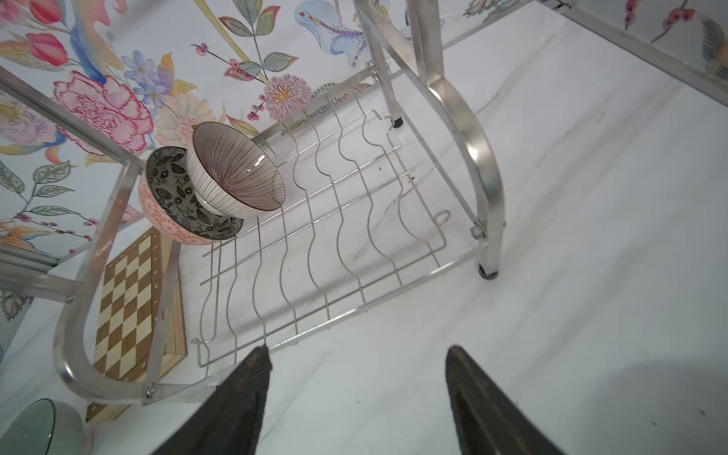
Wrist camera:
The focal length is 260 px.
Between the spot at (519, 137) and the spot at (496, 380), which is at greater depth? spot at (519, 137)
Depth reading at the pinkish lined bowl at (236, 173) in centimeters? A rough figure will do. Digits only. 33
I'd like the distance from the camera to the black-and-white floral bowl at (177, 193). (in centimeters) A rough figure will do. Digits only. 32
Can you estimate how far the black-and-white floral bowl at (177, 193) is from the pinkish lined bowl at (236, 173) in centimeters? A rough figure will do. Digits only. 8
Figure out the depth difference between the spot at (605, 169) and the closer spot at (622, 425)
(in centimeters) A rough figure will do. Digits only. 7
Tell me whether the spot at (477, 92) is closer to the camera than the spot at (150, 112). Yes
How far does the spot at (376, 118) lie from the point of view of this shot in centimeters? A rough figure will do. Digits only. 39
